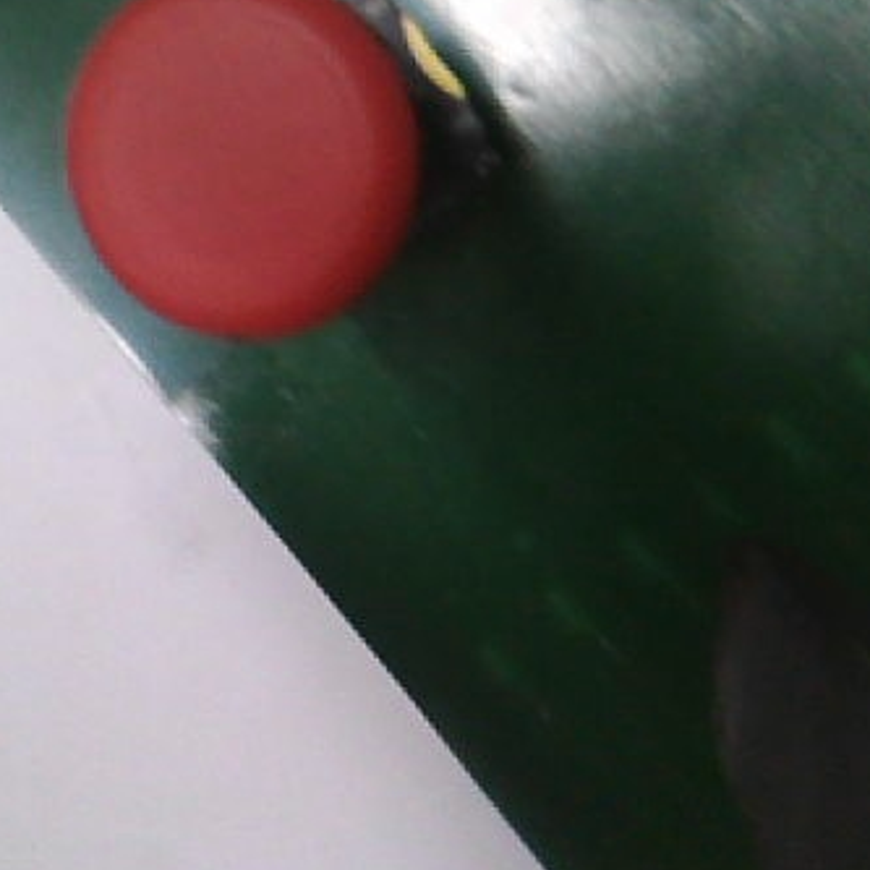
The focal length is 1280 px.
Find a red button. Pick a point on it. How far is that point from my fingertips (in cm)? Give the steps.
Where the fingertips would meet: at (349, 659), depth ~ 11.7 cm
Red button: at (239, 108), depth ~ 12.2 cm
Ahead = object depth - fingertip depth = 12.2 - 11.7 = 0.5 cm
Right of the fingertips ~ -1.0 cm
Down from the fingertips ~ -5.1 cm
Total distance = sqrt(ahead**2 + right**2 + down**2) = sqrt(0.5**2 + (-1.0)**2 + (-5.1)**2) = 5.2 cm
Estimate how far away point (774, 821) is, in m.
0.105
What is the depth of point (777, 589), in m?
0.102
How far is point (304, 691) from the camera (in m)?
0.293
